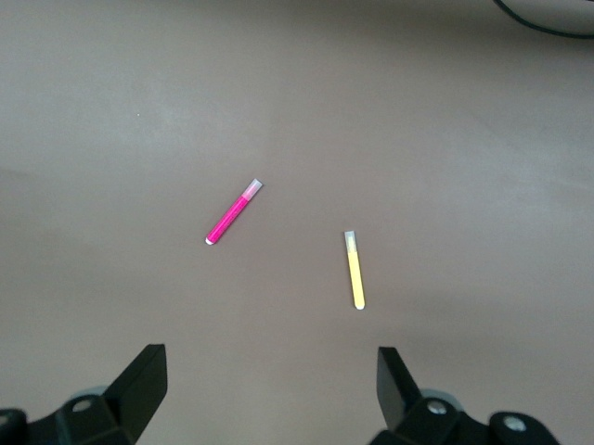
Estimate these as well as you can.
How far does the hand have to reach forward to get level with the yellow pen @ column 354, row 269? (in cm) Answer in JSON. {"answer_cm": 42.8}
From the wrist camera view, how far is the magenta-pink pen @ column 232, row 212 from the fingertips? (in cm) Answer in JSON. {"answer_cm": 44.2}
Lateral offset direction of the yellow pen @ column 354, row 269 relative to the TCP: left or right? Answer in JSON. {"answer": "right"}
